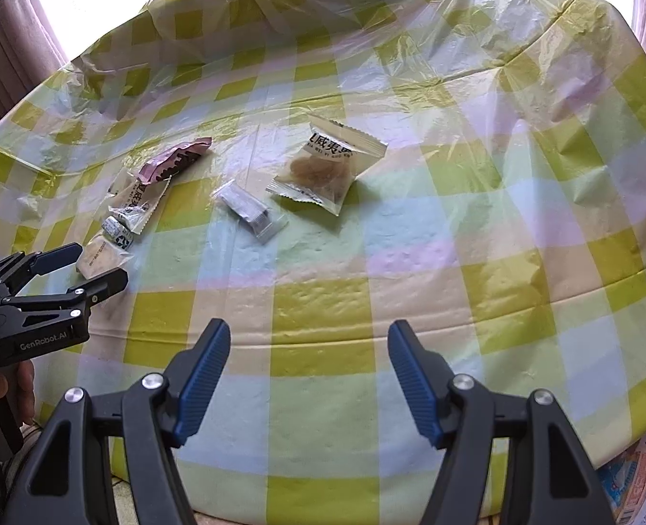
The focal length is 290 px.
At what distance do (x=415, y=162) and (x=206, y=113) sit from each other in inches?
10.43

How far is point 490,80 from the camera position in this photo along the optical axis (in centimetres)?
22.4

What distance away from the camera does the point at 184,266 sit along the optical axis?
7.66 inches

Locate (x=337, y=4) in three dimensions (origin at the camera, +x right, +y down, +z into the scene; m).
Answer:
(0.029, -0.406, 0.329)

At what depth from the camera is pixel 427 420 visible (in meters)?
0.07

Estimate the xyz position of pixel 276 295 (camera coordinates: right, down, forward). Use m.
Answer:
(-0.027, 0.020, 0.173)

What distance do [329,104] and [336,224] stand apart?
0.16 m

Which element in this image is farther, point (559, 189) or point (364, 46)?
point (364, 46)

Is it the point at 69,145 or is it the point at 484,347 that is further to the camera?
the point at 69,145

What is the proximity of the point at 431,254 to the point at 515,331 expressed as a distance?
6.9 centimetres

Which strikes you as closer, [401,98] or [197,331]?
[197,331]

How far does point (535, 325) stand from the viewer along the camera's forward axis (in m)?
0.13

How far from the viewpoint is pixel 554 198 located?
16.6 cm

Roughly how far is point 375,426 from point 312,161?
0.544 feet

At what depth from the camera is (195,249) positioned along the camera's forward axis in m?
0.20

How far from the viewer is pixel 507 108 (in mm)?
208

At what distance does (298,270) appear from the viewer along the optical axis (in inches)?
7.03

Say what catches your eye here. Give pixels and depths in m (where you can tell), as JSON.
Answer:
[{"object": "packet", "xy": [630, 476]}, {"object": "plastic tablecloth", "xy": [448, 237], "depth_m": 0.172}, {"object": "sachet", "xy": [250, 211], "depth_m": 0.193}]
